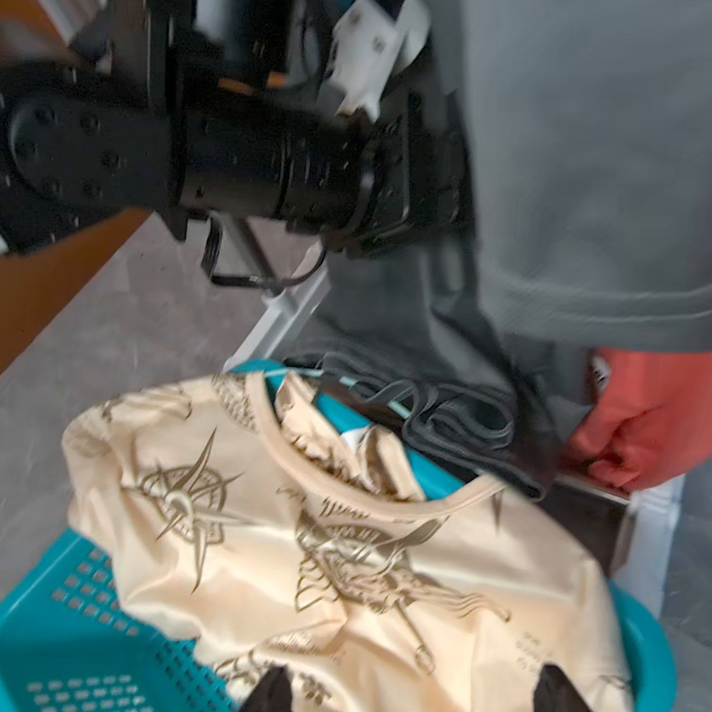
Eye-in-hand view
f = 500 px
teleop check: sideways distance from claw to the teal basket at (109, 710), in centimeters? Left: 20.4 cm.
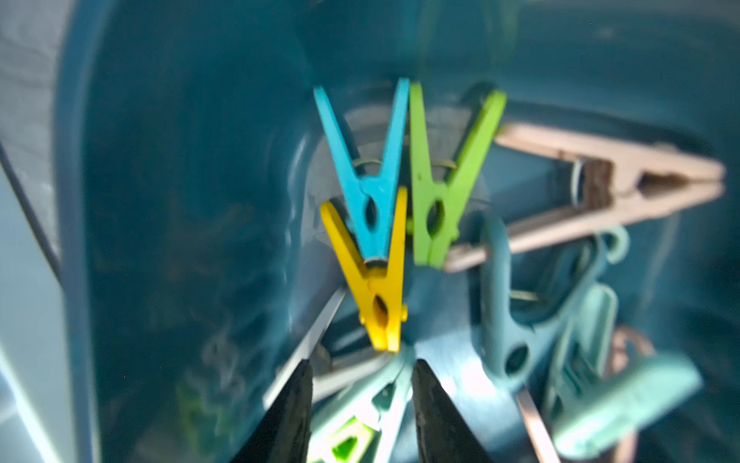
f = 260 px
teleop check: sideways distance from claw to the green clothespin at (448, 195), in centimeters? Right: 2.7 cm.
